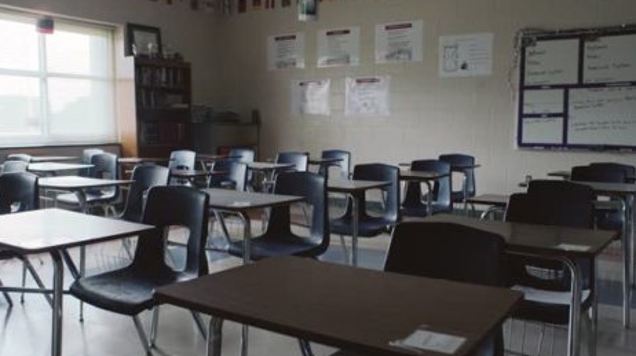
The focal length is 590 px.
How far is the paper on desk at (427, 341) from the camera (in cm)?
105.6
